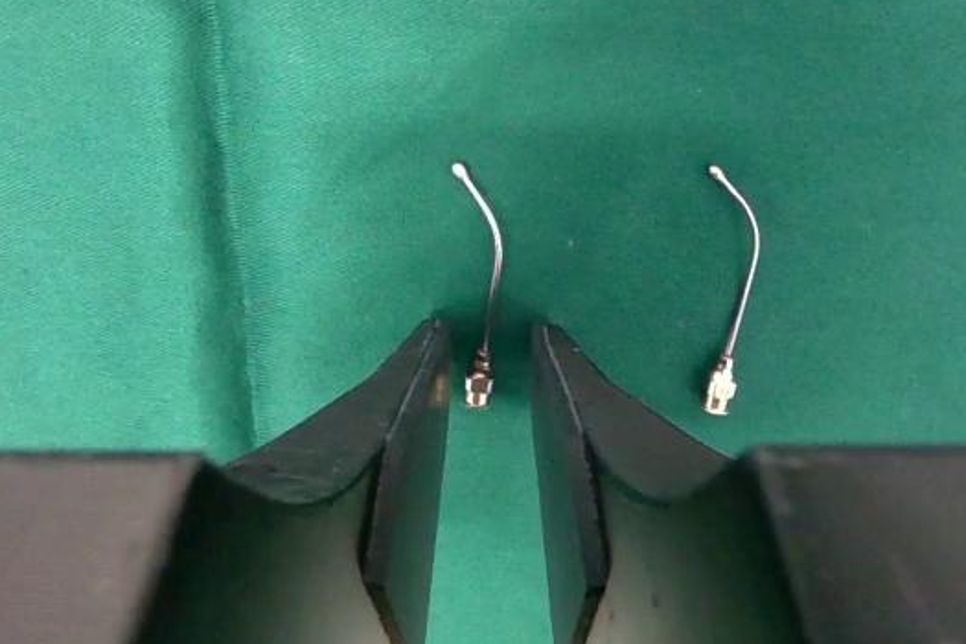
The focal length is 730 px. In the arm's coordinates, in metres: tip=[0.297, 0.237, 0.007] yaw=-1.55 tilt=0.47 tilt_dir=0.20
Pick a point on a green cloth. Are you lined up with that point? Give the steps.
Green cloth: pixel (214, 32)
Where the gripper would land: (477, 327)
Gap right in the picture: about -0.048 m
Gap up in the picture: about 0.059 m
Picture right, in the arm's axes = (cos(yaw), sin(yaw)) = (cos(-1.55), sin(-1.55)) = (0.021, -1.000)
Picture up, in the arm's axes = (-sin(yaw), cos(yaw)) = (1.000, 0.021)
Move = gap right * picture right + gap up * picture up = -0.048 * (0.021, -1.000) + 0.059 * (1.000, 0.021) = (0.058, 0.049) m
Target = tip + move = (0.297, 0.237) + (0.058, 0.049) = (0.355, 0.286) m
Length of the move = sqrt(0.058^2 + 0.049^2) = 0.076 m
Lined up (within 0.02 m)? 0.076 >= 0.02, so no
